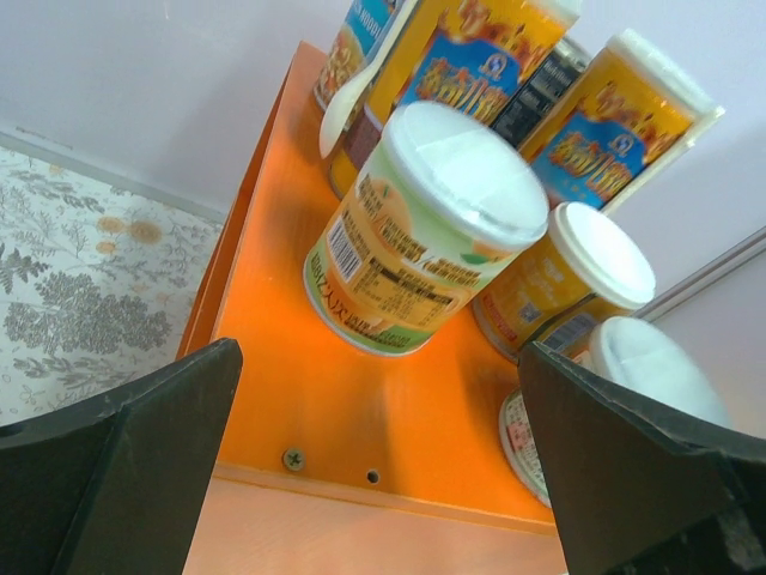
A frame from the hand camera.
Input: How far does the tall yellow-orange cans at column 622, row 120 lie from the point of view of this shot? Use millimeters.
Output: About 236 mm from the camera.
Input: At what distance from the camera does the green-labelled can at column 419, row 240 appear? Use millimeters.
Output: Looks like 166 mm.
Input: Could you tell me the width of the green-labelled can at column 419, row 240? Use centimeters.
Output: Maybe 6.7 cm.
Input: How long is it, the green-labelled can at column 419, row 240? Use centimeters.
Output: Probably 11.0 cm.
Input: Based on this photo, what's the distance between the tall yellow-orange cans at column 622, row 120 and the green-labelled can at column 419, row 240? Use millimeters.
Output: Around 147 mm, point to point.
